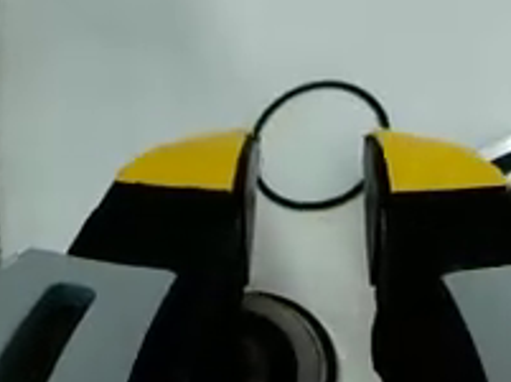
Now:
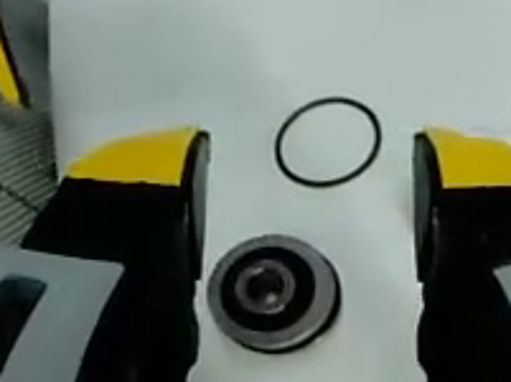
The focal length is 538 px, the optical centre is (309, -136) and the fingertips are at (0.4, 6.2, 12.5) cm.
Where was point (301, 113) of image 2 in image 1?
[287, 98]
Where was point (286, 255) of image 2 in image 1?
[259, 328]
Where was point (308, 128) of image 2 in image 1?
[296, 116]
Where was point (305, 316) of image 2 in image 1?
out of view
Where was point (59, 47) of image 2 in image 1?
[3, 14]
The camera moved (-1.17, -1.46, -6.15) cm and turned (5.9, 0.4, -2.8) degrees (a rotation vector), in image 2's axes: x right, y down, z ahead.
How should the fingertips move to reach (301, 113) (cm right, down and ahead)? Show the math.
Match in image 1: (287, 98)
Lens distortion: too large to triangulate
Estimated depth ≈ 21.5 cm
Right of the camera ≈ -0.4 cm
Down from the camera ≈ 10.8 cm
From the fingertips = (right, down, depth) - fingertips = (-0.4, 10.8, 21.5) - (0.4, 6.2, 12.5) = (-0.8, 4.6, 9.0) cm
Between the fingers? no
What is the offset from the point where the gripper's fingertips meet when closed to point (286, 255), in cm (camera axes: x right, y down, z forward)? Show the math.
Match in image 1: (259, 328)
Lens distortion: too large to triangulate
Estimated depth ≈ 14.0 cm
Right of the camera ≈ -0.8 cm
Down from the camera ≈ 12.6 cm
From the fingertips = (right, down, depth) - fingertips = (-0.8, 12.6, 14.0) - (0.4, 6.2, 12.5) = (-1.2, 6.4, 1.5) cm
Between the fingers? no
